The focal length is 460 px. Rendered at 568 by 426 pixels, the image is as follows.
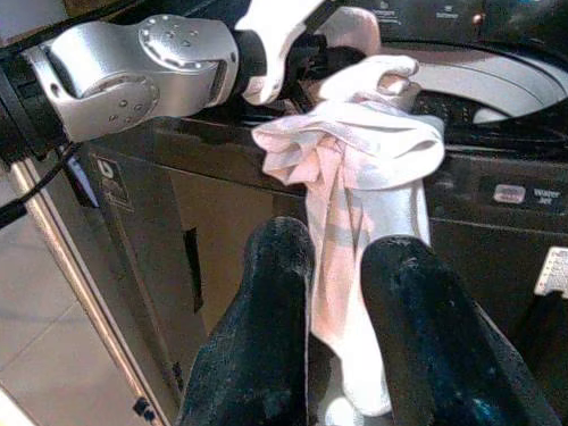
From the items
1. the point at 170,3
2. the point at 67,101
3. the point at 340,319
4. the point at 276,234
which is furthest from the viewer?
the point at 170,3

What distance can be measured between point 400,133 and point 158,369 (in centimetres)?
62.8

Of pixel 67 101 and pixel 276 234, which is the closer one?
pixel 276 234

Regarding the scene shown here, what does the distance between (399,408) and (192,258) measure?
0.44 m

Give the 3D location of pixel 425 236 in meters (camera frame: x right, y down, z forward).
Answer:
(0.108, 0.018, 0.342)

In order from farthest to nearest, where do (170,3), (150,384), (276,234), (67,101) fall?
(150,384)
(170,3)
(67,101)
(276,234)

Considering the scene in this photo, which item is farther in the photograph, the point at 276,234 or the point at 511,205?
the point at 511,205

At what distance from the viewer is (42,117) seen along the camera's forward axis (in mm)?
258

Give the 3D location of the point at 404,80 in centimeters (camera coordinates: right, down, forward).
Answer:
(9.9, -10.9, 36.9)

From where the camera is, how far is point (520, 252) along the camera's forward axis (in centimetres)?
32.8

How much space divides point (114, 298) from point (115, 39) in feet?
1.69

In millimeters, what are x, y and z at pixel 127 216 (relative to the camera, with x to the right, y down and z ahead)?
(-179, 4, 530)

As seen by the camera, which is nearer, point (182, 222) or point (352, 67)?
point (352, 67)

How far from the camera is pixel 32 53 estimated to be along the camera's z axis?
258 millimetres

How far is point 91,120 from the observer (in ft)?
0.88

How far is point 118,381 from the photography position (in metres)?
0.81

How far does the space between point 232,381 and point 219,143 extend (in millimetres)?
337

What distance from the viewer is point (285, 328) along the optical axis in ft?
0.22

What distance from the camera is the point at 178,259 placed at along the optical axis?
520mm

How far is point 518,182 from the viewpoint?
304mm

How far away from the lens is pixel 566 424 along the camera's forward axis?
1.375 feet

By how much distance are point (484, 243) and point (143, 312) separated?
0.49 meters

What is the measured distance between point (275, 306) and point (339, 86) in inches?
12.19
